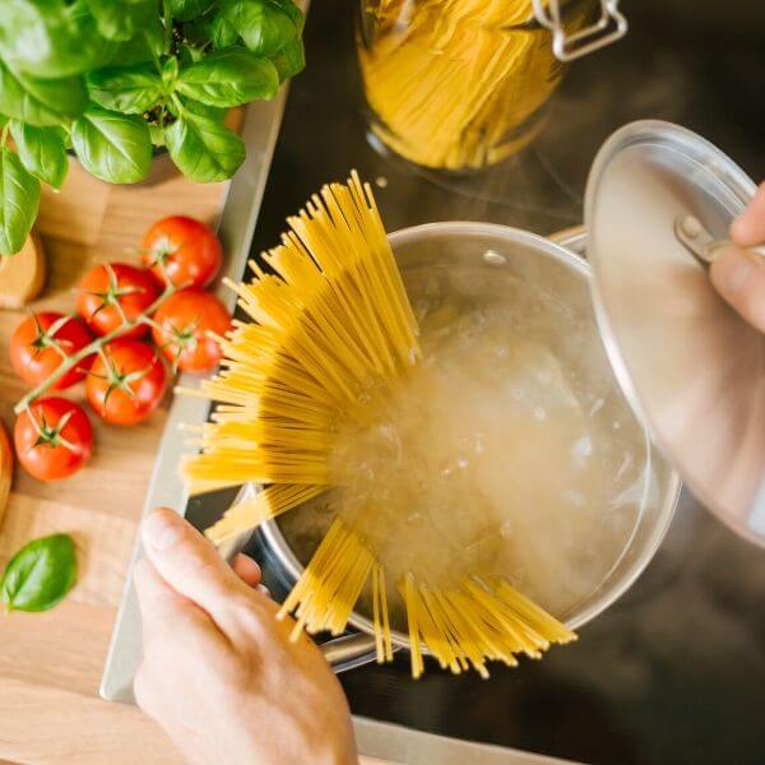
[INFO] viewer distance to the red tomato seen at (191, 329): 671 millimeters
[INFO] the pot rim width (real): 205 millimeters
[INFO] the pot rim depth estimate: 624 millimeters
